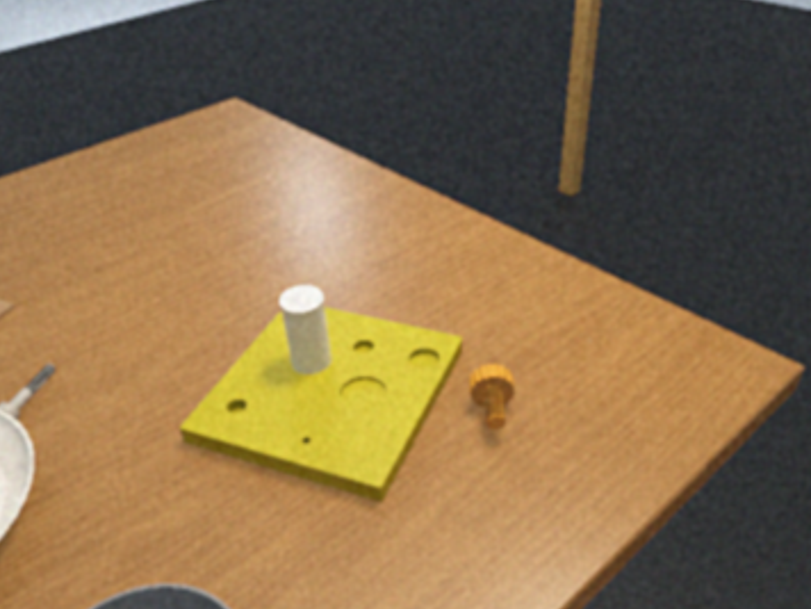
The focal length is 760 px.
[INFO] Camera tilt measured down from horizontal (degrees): 37
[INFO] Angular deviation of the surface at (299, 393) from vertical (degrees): 90
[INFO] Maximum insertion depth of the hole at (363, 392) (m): 0.005
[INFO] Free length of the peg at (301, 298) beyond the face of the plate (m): 0.069
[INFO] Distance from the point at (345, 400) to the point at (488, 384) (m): 0.122
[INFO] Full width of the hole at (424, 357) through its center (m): 0.028
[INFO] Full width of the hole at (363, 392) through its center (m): 0.040
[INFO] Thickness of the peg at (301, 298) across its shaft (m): 0.036
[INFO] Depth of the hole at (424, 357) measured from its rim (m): 0.008
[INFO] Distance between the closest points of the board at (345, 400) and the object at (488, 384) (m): 0.025
